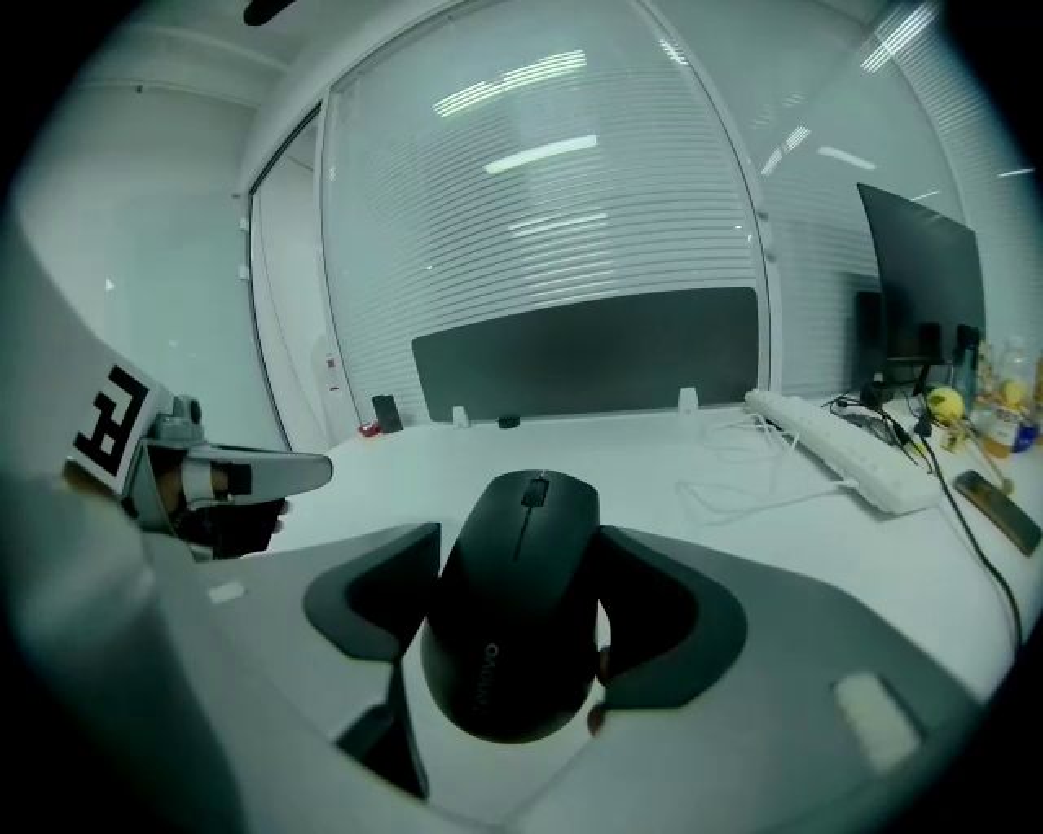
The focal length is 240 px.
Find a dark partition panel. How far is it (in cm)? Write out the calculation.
Position in the image: (587, 367)
Endpoints: (582, 302), (592, 412)
Size in pixels = √((592 - 582)² + (412 - 302)²) = 110 px
Actual size ≈ 22.9 cm
Distance from the camera = focal length × actual size / size in pixels = 240 × 22.9 / 110 = 50.0 cm
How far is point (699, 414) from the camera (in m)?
0.44
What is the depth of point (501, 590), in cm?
7.6
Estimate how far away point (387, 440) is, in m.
0.63
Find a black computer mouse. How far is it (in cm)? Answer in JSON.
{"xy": [519, 605], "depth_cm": 7.2}
